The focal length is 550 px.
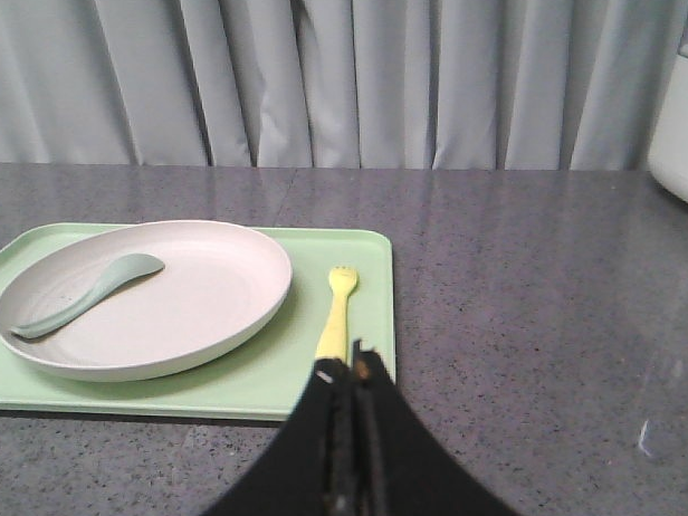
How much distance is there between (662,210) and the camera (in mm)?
636

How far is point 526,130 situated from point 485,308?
1.226 ft

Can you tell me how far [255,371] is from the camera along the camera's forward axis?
388 mm

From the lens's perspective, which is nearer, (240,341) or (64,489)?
(64,489)

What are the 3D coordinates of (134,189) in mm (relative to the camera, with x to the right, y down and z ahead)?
(-272, -89, 712)

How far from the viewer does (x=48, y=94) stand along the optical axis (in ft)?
2.503

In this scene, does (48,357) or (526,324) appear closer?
(48,357)

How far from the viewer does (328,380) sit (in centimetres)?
10.0

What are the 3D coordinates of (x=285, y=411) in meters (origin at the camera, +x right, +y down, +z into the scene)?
(-0.036, 0.094, 0.339)

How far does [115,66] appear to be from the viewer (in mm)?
727

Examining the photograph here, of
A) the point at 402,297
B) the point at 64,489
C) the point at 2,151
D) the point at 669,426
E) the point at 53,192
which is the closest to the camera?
the point at 64,489

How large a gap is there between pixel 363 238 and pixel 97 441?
31.2 centimetres

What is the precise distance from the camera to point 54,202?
0.672 metres

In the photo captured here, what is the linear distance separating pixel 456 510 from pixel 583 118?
76.0cm

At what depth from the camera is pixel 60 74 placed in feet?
2.453

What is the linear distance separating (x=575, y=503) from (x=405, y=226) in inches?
13.89

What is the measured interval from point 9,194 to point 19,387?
41.4 cm

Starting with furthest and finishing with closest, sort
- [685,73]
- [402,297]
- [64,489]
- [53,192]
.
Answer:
[53,192] → [685,73] → [402,297] → [64,489]

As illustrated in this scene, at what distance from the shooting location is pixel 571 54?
694 mm

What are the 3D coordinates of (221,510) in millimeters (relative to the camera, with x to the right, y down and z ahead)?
(-14, 30, 65)

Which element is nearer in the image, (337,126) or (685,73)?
(685,73)

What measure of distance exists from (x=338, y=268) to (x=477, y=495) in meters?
0.443

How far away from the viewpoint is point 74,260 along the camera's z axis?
49.0 cm
